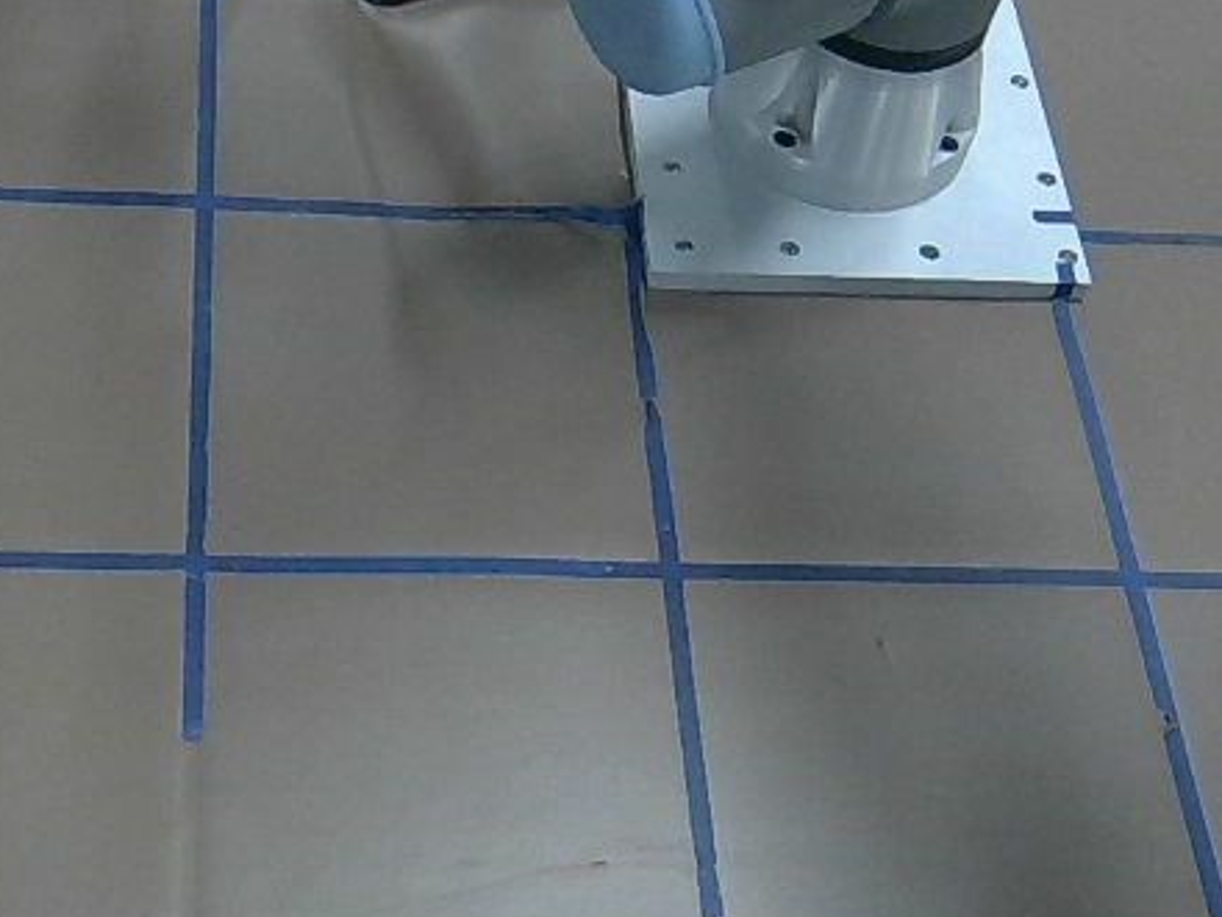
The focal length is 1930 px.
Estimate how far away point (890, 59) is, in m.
1.026
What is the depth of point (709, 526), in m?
0.995
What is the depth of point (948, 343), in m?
1.066
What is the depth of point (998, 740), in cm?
94.7
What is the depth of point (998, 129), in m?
1.131
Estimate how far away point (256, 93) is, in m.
1.143
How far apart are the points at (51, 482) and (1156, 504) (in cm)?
58.0
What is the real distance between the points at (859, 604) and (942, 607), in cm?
4.5
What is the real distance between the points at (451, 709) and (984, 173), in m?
0.478
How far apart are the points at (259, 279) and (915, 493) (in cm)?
37.2
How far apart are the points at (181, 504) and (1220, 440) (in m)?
0.557
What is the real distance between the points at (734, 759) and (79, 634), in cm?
32.4
